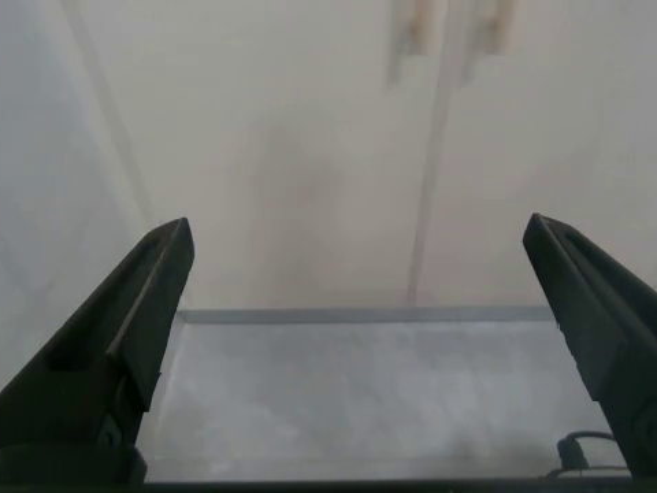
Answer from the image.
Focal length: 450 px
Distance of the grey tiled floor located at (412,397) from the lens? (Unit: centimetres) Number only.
79.7
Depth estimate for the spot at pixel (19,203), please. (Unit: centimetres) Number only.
43.6
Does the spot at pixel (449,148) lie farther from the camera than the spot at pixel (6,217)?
Yes.
